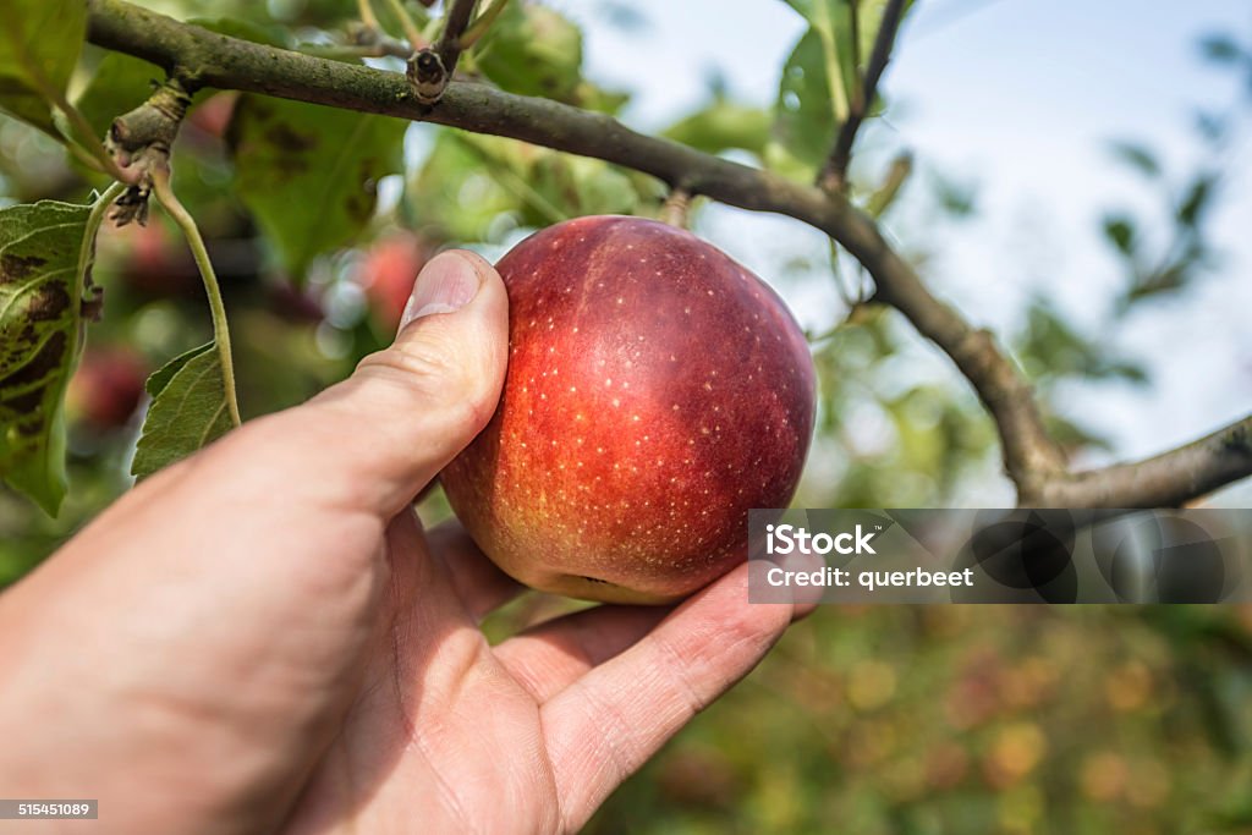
Determine the physical width of the apple at (632,412). Give it in cm.
Answer: My estimate is 7 centimeters.
